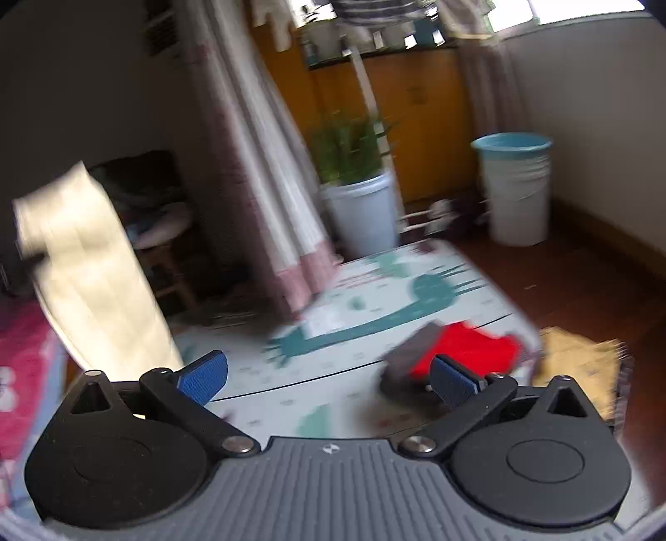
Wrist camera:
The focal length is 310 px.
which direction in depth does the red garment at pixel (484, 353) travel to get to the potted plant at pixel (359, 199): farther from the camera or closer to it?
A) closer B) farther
B
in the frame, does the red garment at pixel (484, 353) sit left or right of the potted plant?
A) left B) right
B
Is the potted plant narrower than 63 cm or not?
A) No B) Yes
B
